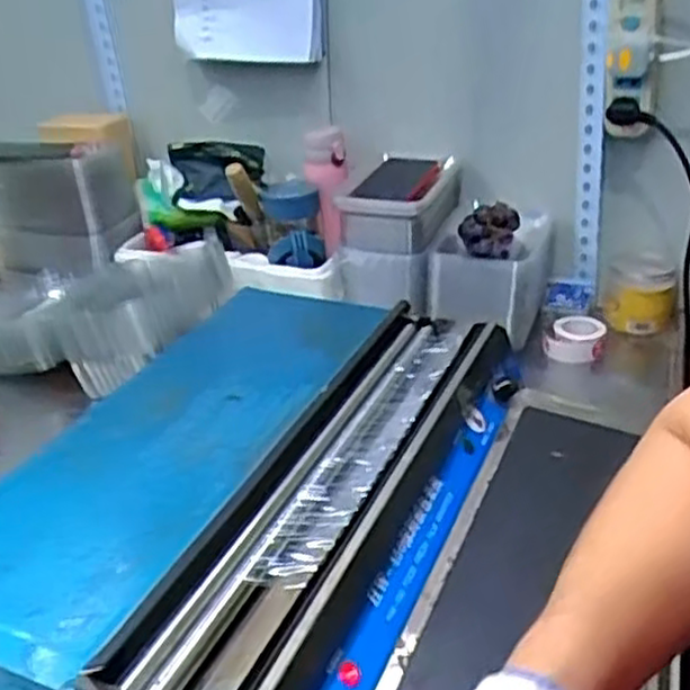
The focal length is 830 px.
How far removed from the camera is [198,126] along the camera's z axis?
1239mm

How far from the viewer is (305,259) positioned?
1126 millimetres

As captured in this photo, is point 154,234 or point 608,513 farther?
point 154,234

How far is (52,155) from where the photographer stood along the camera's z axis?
3.698ft

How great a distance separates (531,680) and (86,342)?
79.7 centimetres

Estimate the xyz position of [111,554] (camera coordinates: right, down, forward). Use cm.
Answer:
(-14.7, 13.2, 52.0)

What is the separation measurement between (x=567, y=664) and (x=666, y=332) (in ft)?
2.921

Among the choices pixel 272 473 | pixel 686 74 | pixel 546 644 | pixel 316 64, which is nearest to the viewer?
pixel 546 644

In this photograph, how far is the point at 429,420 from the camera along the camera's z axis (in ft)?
2.068

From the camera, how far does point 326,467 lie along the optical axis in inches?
23.71

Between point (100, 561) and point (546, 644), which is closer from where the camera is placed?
point (546, 644)

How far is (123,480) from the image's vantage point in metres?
0.591

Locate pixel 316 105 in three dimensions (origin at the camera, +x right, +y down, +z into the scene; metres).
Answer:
(-0.041, -0.342, 1.198)

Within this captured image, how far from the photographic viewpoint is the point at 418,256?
3.469ft

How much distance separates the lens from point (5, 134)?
1603 mm

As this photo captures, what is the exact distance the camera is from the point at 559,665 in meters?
0.304

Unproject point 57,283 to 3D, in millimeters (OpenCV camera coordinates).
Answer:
(-407, -88, 1171)

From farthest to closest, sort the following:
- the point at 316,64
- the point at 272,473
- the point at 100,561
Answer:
the point at 316,64 > the point at 272,473 > the point at 100,561

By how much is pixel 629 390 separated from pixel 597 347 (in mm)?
72

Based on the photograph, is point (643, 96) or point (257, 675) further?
point (643, 96)

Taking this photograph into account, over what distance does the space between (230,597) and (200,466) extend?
140mm

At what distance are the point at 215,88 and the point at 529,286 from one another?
51.2 centimetres

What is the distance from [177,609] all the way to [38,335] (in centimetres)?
59.4
